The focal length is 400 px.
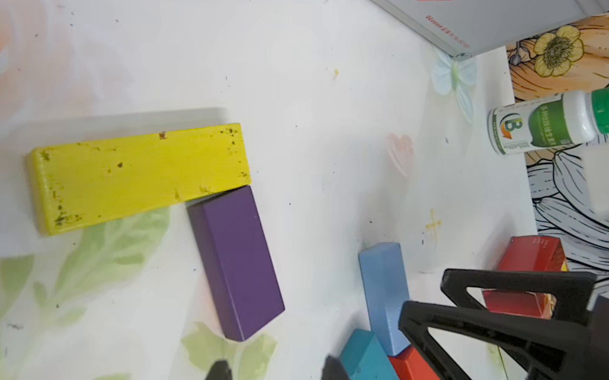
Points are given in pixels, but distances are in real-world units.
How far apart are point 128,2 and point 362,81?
0.567ft

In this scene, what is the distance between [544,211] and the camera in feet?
1.911

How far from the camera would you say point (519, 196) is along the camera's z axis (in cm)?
49.4

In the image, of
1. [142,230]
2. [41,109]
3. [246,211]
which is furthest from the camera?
[246,211]

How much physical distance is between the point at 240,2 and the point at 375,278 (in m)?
0.180

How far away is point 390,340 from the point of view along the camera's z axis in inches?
10.33

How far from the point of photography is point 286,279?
0.735ft

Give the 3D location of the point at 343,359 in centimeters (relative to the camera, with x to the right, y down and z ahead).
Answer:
(2.2, 9.3, 24.5)

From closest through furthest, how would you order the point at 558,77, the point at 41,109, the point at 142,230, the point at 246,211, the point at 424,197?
the point at 41,109 < the point at 142,230 < the point at 246,211 < the point at 424,197 < the point at 558,77

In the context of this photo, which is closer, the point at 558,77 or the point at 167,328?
the point at 167,328

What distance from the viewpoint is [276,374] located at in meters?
0.213

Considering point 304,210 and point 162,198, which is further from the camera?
point 304,210

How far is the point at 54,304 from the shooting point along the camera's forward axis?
0.470ft

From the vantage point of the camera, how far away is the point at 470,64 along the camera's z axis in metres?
0.436

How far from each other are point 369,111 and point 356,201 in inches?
2.63

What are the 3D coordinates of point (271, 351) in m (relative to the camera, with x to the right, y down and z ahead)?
(-0.018, 0.077, 0.212)

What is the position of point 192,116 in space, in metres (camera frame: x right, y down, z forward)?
(-0.056, -0.034, 0.191)

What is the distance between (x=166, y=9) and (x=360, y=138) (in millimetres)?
152

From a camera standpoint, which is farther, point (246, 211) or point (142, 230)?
point (246, 211)

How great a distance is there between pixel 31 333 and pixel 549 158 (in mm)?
620

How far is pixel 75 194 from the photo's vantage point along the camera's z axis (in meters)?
0.139

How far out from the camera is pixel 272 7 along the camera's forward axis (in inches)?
9.32

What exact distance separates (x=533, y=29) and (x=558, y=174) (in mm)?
284
